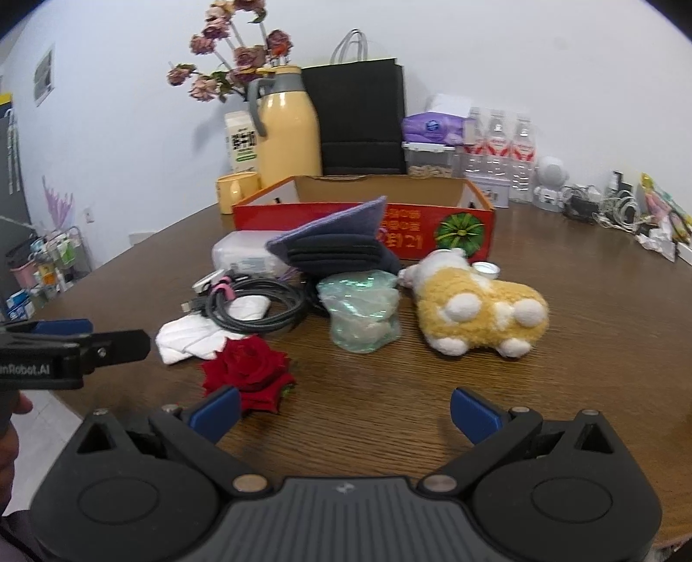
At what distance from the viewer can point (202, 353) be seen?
23.2 cm

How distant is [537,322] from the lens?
0.644 ft

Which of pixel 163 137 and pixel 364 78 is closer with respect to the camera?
pixel 364 78

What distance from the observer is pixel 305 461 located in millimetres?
157

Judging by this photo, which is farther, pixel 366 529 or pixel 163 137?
pixel 163 137

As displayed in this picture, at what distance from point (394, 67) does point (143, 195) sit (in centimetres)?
109.1

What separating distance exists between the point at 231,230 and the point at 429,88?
1.898ft

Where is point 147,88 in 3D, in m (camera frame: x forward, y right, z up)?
(0.900, -0.749, 0.759)

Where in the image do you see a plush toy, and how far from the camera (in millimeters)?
(480, 306), 203 millimeters

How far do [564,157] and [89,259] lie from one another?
2.227 metres

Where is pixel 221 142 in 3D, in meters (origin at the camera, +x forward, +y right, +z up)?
(0.926, -0.400, 0.458)

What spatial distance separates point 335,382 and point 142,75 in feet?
4.443

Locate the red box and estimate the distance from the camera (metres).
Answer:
(412,232), 0.368 metres

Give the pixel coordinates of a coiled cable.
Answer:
(255, 302)

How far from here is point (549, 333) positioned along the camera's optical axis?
24.4 centimetres

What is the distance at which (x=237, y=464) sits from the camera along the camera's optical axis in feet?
0.193

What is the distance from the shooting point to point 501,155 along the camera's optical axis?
2.146 ft

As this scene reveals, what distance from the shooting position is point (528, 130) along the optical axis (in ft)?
2.029

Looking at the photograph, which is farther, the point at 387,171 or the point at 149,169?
the point at 149,169

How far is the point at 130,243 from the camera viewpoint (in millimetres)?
1279
